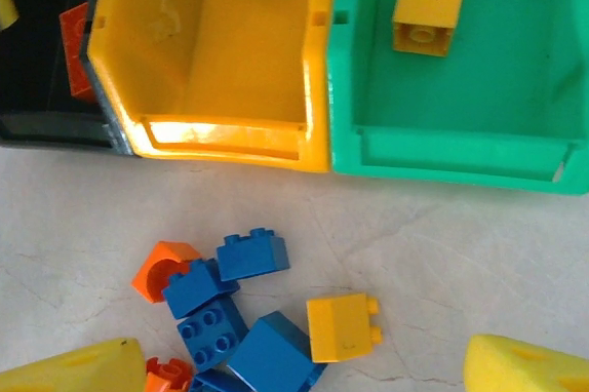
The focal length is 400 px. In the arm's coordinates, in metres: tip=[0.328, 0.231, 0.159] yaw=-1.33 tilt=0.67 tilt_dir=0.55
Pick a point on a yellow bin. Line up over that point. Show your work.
Yellow bin: at (230, 50)
Where the gripper would land: (356, 311)
Offset right in the image: about -0.079 m
Offset up in the image: about 0.167 m
Image right, in the arm's axes = (cos(yaw), sin(yaw)) = (cos(-1.33), sin(-1.33)) = (0.238, -0.971)
Image up, in the arm's axes = (-sin(yaw), cos(yaw)) = (0.971, 0.238)
Move = offset right * image right + offset up * image up = -0.079 * (0.238, -0.971) + 0.167 * (0.971, 0.238) = (0.143, 0.116) m
Target = tip + move = (0.328, 0.231) + (0.143, 0.116) = (0.471, 0.347) m
Distance to move = sqrt(0.143^2 + 0.116^2) = 0.184 m
Lined up to begin with (within 0.02 m)? 0.184 >= 0.02, so no
